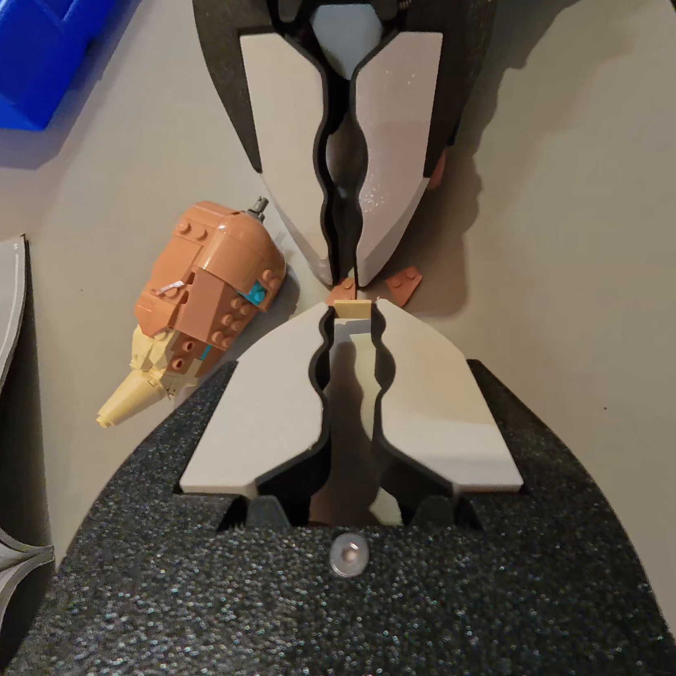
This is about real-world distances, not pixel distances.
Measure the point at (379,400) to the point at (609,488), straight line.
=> about 0.110m
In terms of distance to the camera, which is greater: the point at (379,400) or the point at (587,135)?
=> the point at (587,135)
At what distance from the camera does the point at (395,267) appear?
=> about 0.161m
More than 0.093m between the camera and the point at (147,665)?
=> nope
